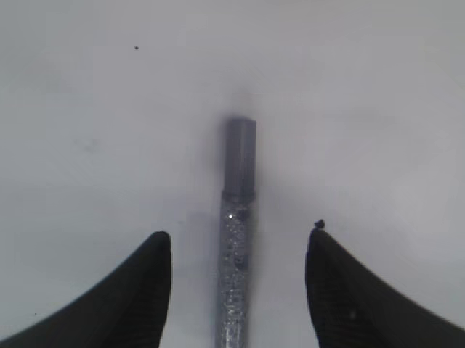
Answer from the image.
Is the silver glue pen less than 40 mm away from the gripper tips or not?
yep
